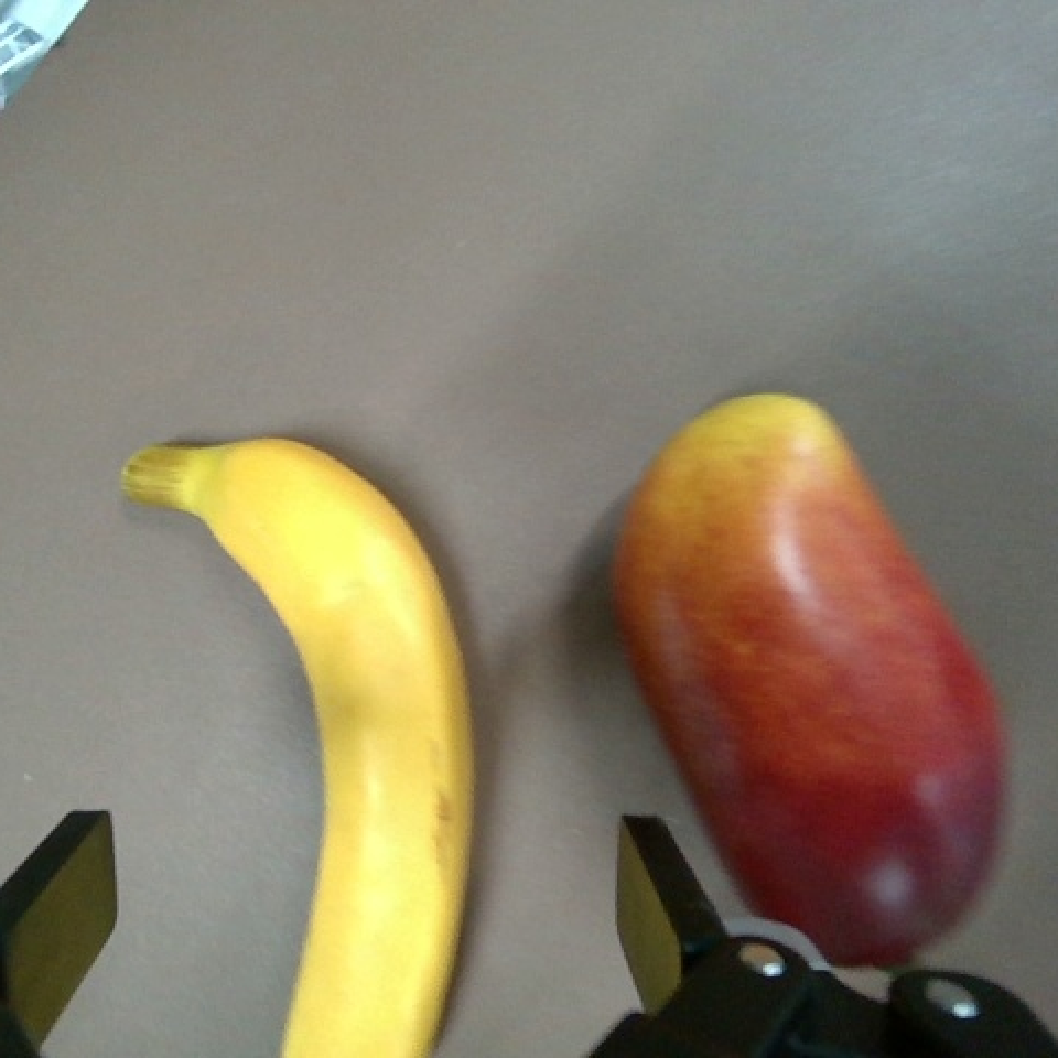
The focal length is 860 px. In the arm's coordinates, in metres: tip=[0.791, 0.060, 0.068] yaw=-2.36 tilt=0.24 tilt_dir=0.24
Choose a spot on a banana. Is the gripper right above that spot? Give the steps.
Banana: at (369, 706)
Going straight down, the gripper lands at: (404, 814)
Error right in the picture ≈ -0.008 m
Error up in the picture ≈ 0.025 m
Picture right, in the arm's axes = (cos(yaw), sin(yaw)) = (cos(-2.36), sin(-2.36)) = (-0.710, -0.704)
Picture up, in the arm's axes = (-sin(yaw), cos(yaw)) = (0.704, -0.710)
Move = error right × picture right + error up × picture up = -0.008 × (-0.710, -0.704) + 0.025 × (0.704, -0.710) = (0.023, -0.012) m
Target = tip + move = (0.791, 0.060) + (0.023, -0.012) = (0.814, 0.048) m
Length of the move = √(0.023² + (-0.012)²) = 0.026 m
Lined up (within 0.02 m)? 0.026 ≥ 0.02, so no
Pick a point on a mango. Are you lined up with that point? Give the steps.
Mango: at (807, 673)
Going straight down, the gripper lands at: (404, 814)
Error right in the picture ≈ 0.083 m
Error up in the picture ≈ 0.036 m
Picture right, in the arm's axes = (cos(yaw), sin(yaw)) = (cos(-2.36), sin(-2.36)) = (-0.710, -0.704)
Picture up, in the arm's axes = (-sin(yaw), cos(yaw)) = (0.704, -0.710)
Move = error right × picture right + error up × picture up = 0.083 × (-0.710, -0.704) + 0.036 × (0.704, -0.710) = (-0.034, -0.084) m
Target = tip + move = (0.791, 0.060) + (-0.034, -0.084) = (0.757, -0.024) m
Length of the move = √((-0.034)² + (-0.084)²) = 0.091 m
Lined up (within 0.02 m)? 0.091 ≥ 0.02, so no
